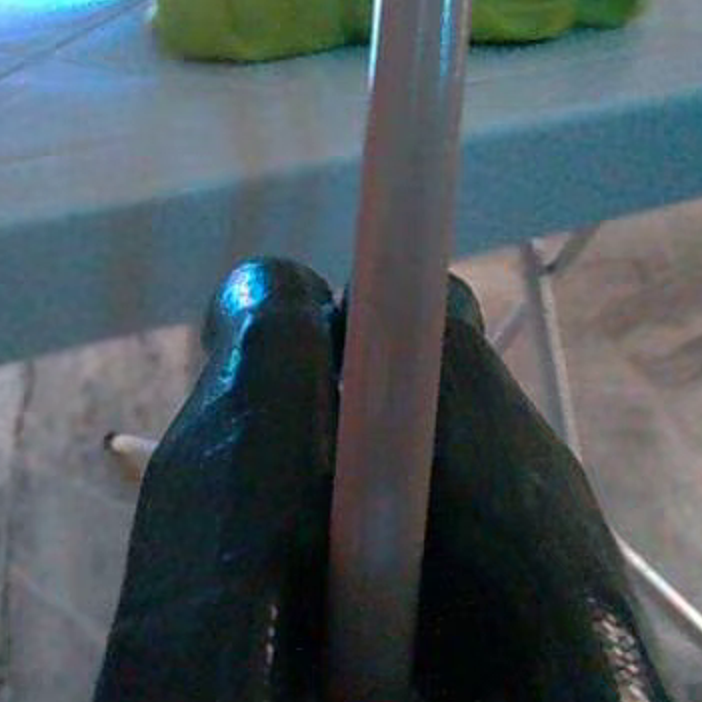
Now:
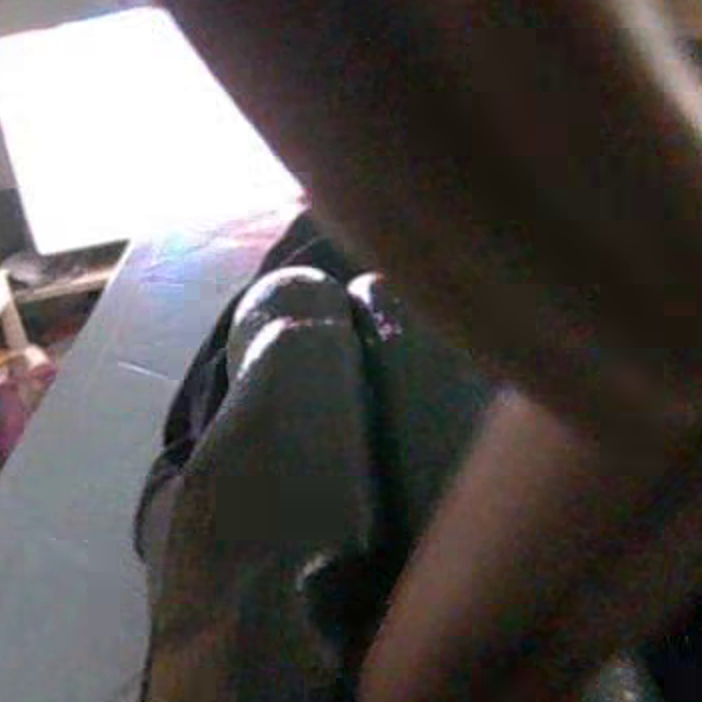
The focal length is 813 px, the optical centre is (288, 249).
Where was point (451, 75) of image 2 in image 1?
moved
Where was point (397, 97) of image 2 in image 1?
moved
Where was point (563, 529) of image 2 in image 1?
on the gripper
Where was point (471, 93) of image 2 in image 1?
moved
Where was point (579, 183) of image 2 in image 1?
moved
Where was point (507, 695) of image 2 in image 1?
on the gripper
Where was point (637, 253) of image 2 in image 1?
out of view
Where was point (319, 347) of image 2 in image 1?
on the gripper
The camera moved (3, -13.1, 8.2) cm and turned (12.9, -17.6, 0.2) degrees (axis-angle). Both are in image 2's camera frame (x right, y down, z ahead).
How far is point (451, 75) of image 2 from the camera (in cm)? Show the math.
In image 1: it moved, so can't triangulate
Estimated depth ≈ 5.2 cm
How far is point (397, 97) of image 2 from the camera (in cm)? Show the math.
In image 1: it moved, so can't triangulate
Estimated depth ≈ 5.3 cm
